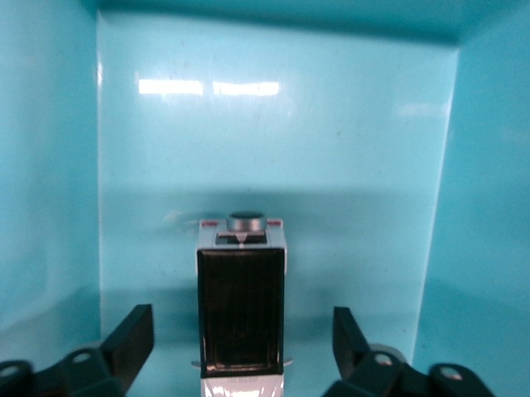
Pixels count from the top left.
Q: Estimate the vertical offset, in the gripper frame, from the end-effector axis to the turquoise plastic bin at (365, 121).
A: Up by 10.4 centimeters
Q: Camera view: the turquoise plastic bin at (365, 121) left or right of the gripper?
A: Right
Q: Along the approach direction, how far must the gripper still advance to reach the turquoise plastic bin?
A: ~5.3 centimeters
